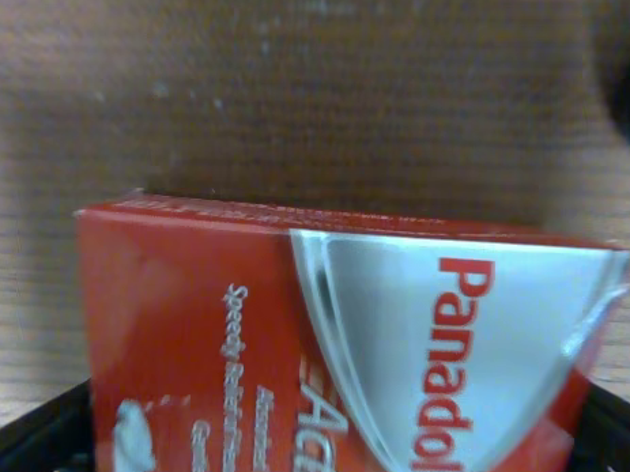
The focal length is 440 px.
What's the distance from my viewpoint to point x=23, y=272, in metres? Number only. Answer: 0.102
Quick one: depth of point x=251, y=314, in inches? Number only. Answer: 2.7
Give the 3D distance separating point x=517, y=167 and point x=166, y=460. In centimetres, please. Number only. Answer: 9.0
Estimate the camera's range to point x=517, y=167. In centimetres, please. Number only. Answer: 9.7
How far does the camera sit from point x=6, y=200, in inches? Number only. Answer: 3.9
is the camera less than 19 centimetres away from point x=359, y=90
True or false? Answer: true
